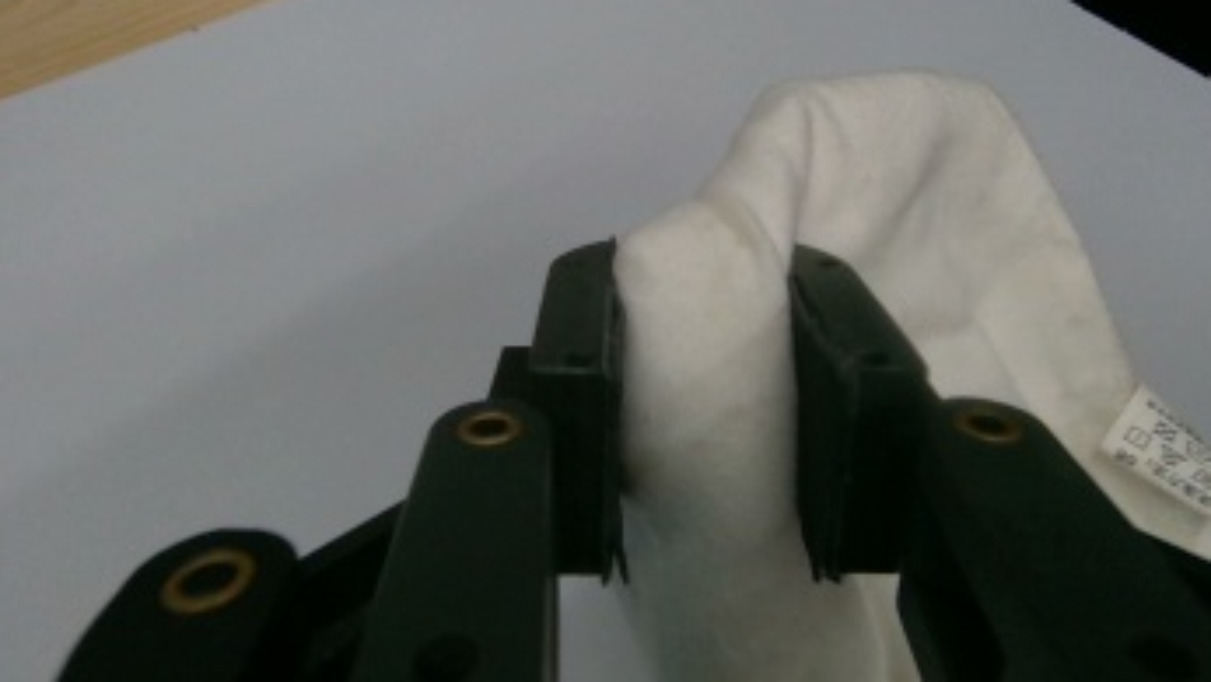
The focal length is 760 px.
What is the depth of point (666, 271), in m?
0.092
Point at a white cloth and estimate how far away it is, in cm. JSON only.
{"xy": [880, 169], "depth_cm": 11.2}
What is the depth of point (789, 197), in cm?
10.3
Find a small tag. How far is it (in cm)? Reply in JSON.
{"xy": [1202, 480], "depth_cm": 14.4}
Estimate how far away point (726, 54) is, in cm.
36.6
